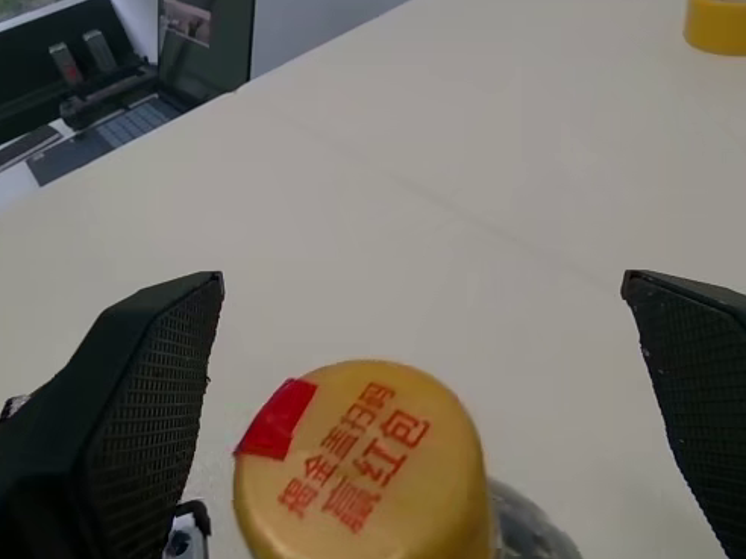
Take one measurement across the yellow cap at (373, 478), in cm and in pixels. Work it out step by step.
Real size ~ 3.3 cm
Endpoints: (234, 478), (484, 478)
Size in pixels = 484 - 234 = 250 px
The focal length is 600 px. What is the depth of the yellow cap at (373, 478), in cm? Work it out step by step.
Distance from the camera = focal length * real size / size in pixels = 600 * 3.3 / 250 = 7.9 cm
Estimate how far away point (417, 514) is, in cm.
7.1
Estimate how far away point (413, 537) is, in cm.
6.9
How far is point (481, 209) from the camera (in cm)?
36.1
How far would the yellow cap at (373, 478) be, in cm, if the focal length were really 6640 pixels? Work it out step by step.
Distance from the camera = focal length * real size / size in pixels = 6640 * 3.3 / 250 = 87.6 cm
